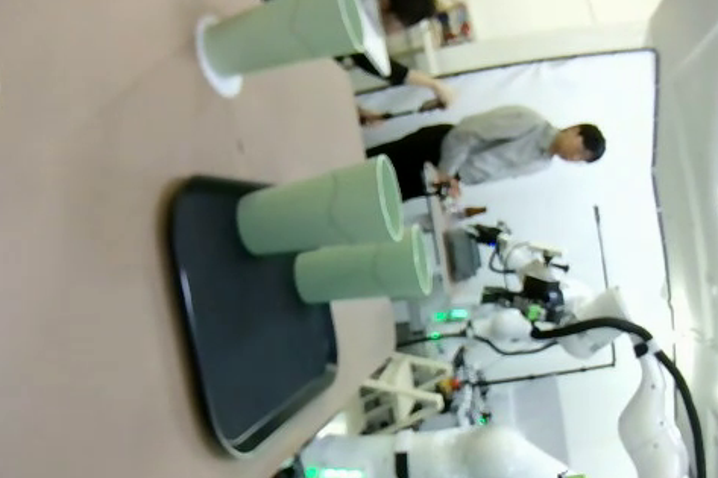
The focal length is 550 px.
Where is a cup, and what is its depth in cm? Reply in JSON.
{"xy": [349, 205], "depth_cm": 52.1}
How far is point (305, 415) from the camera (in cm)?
68.0
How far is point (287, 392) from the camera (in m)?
0.640
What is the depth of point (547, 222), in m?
3.154
